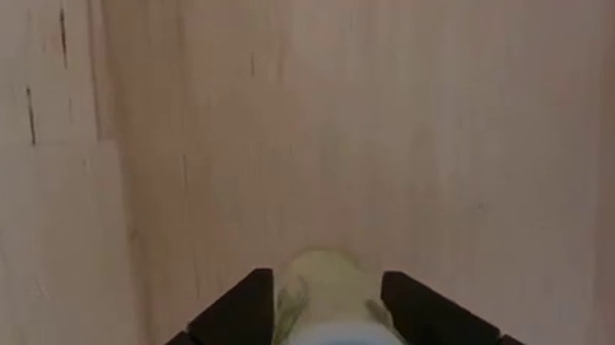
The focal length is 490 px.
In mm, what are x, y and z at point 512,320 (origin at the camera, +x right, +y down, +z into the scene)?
(58, 42, 137)

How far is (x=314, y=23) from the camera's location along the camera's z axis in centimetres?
12.6

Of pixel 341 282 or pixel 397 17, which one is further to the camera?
pixel 397 17

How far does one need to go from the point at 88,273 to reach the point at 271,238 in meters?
0.050

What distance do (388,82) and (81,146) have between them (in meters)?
0.080

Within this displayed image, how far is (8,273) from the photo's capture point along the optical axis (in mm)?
124

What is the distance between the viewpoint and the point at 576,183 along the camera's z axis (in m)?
0.135

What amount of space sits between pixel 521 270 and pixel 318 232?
58mm

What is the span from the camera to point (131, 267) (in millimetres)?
127

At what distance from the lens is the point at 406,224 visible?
0.434ft

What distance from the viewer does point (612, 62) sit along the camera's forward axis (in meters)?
0.133

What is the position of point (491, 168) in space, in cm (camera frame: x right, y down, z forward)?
(4.9, -0.1, 13.3)

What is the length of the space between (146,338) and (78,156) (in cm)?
5.1

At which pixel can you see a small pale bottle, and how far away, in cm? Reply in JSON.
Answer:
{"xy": [326, 283], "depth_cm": 9.3}

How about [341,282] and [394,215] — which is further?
[394,215]

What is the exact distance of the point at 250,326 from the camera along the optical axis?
75 millimetres

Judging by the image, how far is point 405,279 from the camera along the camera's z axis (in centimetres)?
9.9
